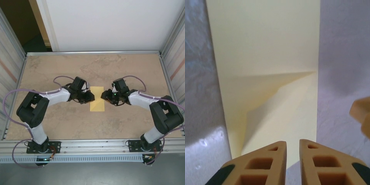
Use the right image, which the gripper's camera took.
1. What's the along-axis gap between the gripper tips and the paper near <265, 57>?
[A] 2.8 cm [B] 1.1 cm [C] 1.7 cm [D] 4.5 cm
[D]
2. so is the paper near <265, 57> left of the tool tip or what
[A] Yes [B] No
[A]
